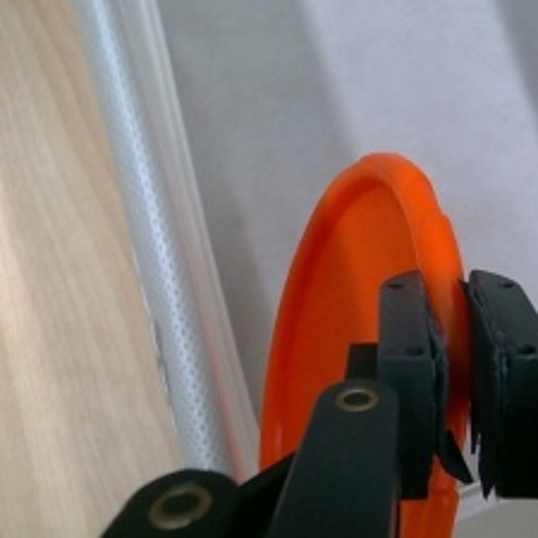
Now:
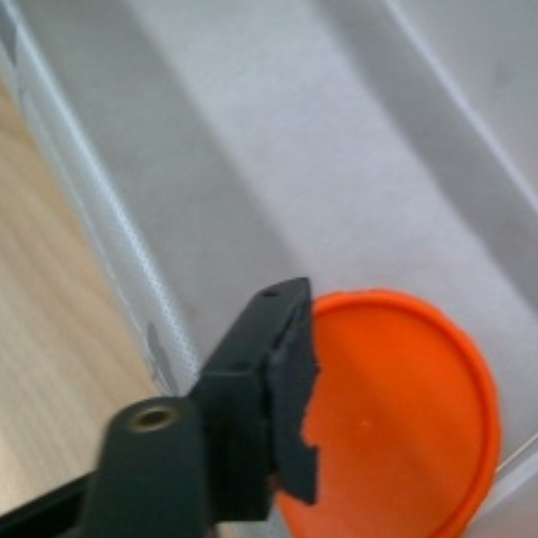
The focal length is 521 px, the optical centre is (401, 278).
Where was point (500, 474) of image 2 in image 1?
hidden
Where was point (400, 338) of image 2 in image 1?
hidden
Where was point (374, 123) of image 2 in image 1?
[490, 45]
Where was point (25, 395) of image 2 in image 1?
[58, 265]
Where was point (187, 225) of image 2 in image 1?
[257, 120]
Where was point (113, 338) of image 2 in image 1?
hidden
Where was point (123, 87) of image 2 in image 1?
out of view
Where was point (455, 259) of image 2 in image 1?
out of view
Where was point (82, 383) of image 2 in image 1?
[116, 267]
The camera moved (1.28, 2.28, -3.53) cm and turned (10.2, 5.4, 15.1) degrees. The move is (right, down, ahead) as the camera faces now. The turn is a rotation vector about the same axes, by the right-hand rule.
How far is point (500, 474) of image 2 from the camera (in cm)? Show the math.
Same point in image 1: hidden, so can't triangulate
Depth by eye ≈ 30.8 cm
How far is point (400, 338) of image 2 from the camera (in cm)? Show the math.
Same point in image 1: hidden, so can't triangulate
Depth by eye ≈ 30.9 cm
